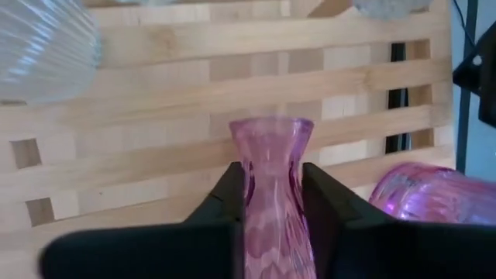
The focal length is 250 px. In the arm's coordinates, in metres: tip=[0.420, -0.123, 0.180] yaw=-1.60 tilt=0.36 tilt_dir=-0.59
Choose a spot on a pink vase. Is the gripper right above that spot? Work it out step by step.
Pink vase: pixel (271, 202)
Spot straight below the gripper: (271, 182)
Gap right in the image ≈ -0.004 m
Gap up in the image ≈ -0.005 m
Image right, in the arm's axes = (cos(yaw), sin(yaw)) = (cos(-1.60), sin(-1.60)) = (-0.029, -1.000)
Image up, in the arm's axes = (-sin(yaw), cos(yaw)) = (1.000, -0.029)
Move = gap right * image right + gap up * image up = -0.004 * (-0.029, -1.000) + (-0.005) * (1.000, -0.029) = (-0.005, 0.004) m
Target = tip + move = (0.420, -0.123) + (-0.005, 0.004) = (0.415, -0.119) m
Distance to move = sqrt((-0.005)^2 + 0.004^2) = 0.006 m
Lined up (within 0.02 m)? 0.006 < 0.02, so yes
